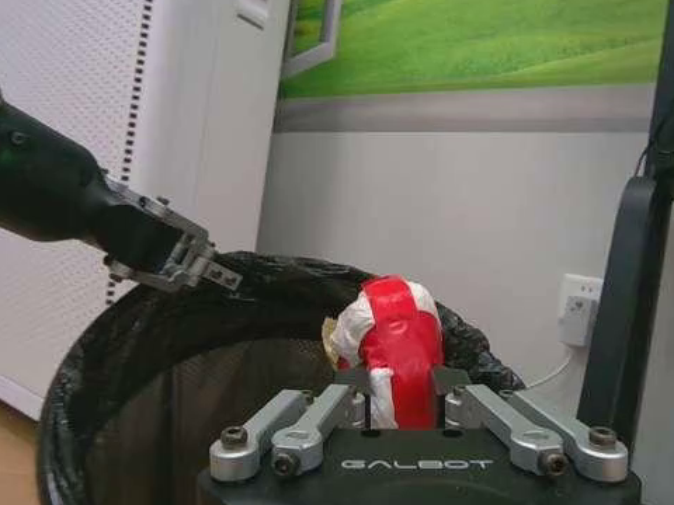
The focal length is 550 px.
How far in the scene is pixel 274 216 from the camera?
139.1 centimetres

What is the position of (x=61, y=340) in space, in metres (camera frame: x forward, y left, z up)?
(0.933, 0.455, -0.146)

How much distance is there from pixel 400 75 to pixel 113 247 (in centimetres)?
103.8

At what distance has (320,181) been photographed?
1306mm

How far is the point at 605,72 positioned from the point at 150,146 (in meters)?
0.77

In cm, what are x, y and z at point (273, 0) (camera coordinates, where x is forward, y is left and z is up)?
(102.1, 11.7, 46.4)

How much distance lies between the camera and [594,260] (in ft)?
3.03

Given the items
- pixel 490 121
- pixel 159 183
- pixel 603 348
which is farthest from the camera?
pixel 490 121

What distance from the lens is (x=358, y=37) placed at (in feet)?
4.13

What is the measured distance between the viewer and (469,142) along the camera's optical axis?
1078 mm

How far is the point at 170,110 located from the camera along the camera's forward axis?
87.7 centimetres

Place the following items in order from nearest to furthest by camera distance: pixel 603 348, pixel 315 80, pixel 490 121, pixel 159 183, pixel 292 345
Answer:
pixel 292 345, pixel 603 348, pixel 159 183, pixel 490 121, pixel 315 80

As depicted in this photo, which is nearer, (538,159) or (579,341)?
(579,341)

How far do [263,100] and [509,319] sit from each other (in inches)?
24.17

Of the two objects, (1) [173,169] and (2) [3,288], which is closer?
(1) [173,169]

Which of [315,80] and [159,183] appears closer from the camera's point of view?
[159,183]

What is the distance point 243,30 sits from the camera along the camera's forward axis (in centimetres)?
97.2

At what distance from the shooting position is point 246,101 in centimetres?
100.1

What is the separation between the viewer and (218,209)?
98.2 cm

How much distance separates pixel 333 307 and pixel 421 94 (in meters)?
0.90

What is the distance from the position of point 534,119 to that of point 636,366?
0.48m

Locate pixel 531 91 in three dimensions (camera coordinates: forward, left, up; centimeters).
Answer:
(100.6, -36.2, 30.0)

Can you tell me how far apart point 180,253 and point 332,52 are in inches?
45.03
